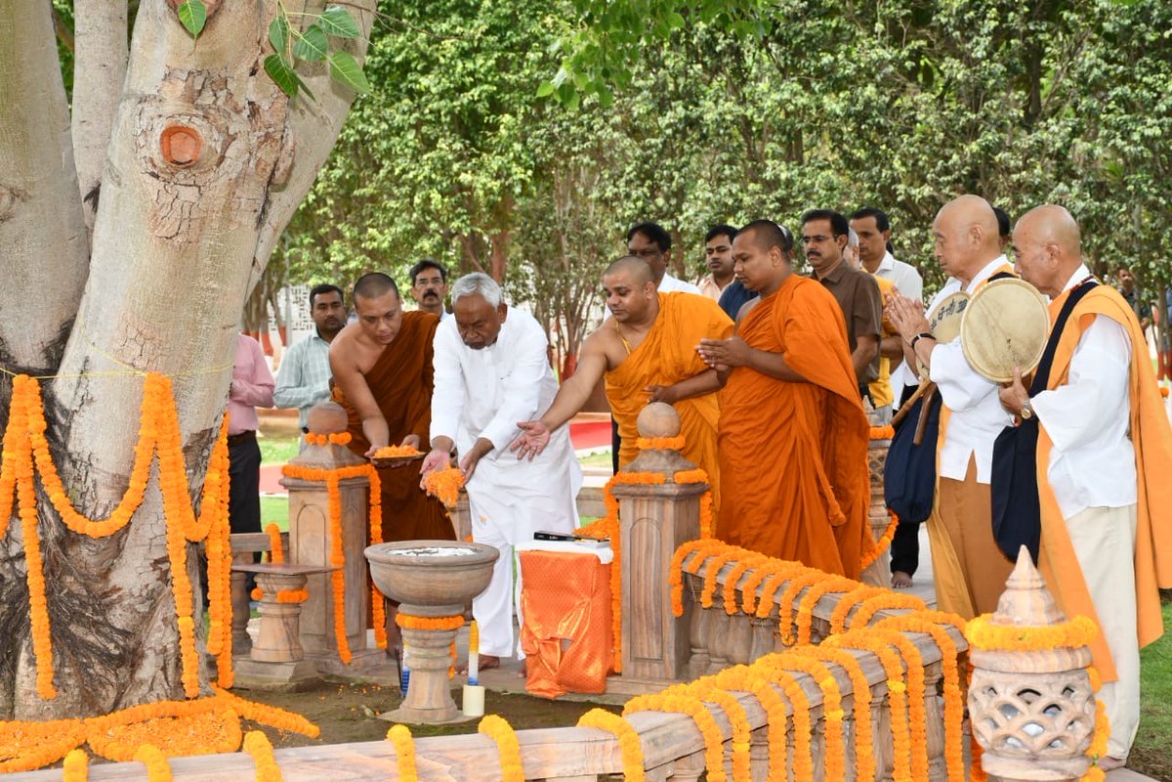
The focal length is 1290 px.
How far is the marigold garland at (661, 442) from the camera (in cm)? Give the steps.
Opposite edges: (637, 446), (684, 442)
Physical span ~ 19.6 cm
Span in pixels = sqrt((684 - 637)**2 + (446 - 442)**2) = 47 px
Distance from the camera = focal length * physical span / span in pixels = 1290 * 19.6 / 47 = 538.0 cm
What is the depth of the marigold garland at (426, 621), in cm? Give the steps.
Opposite edges: (395, 621), (465, 623)
Physical span ~ 27.8 cm
Span in pixels = sqrt((465 - 395)**2 + (623 - 621)**2) = 70 px
Distance from the camera = focal length * physical span / span in pixels = 1290 * 27.8 / 70 = 512.3 cm
